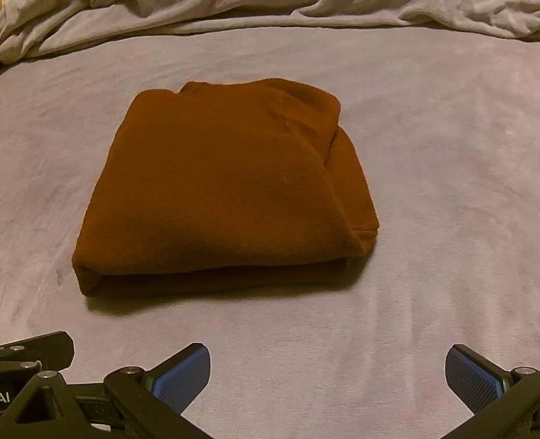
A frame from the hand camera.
What's the length of the vector from point x=369, y=155 to point x=424, y=91 in m? Answer: about 0.147 m
how far away is point x=462, y=360 from point x=431, y=429
(Unit: m) Answer: about 0.134 m
Guess how far point x=440, y=4 is from the lens. (Unit: m) Answer: about 0.531 m
